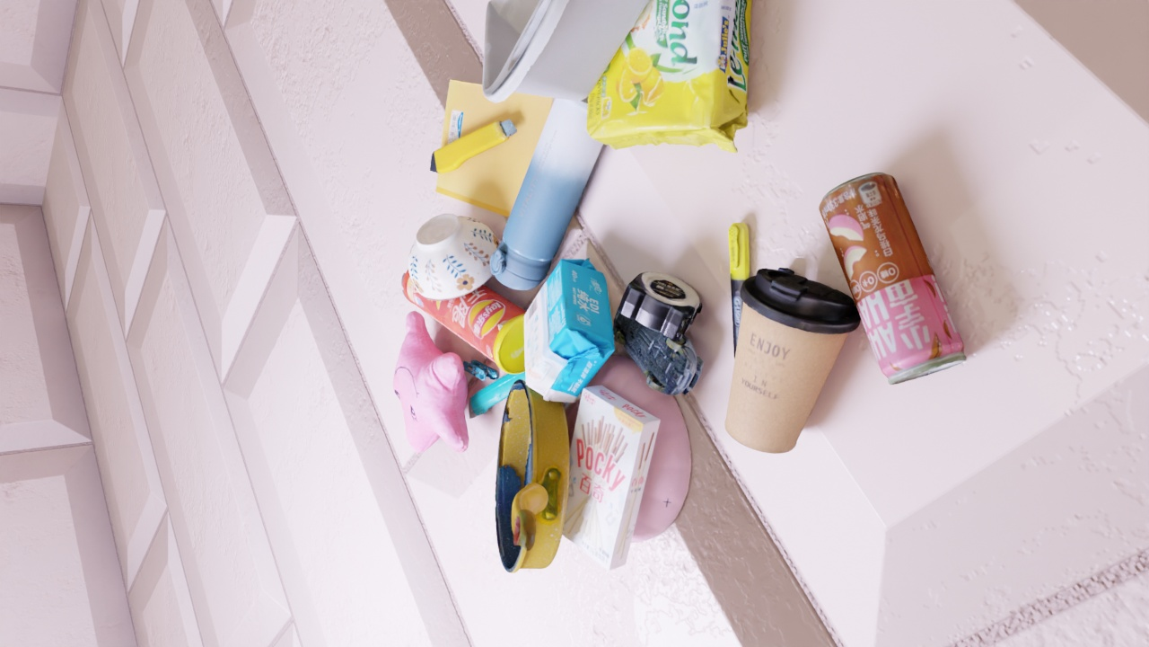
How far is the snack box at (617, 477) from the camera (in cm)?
79.1
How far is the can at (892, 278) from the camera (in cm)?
59.8
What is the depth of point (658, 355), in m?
0.766
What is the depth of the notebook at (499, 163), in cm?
98.1
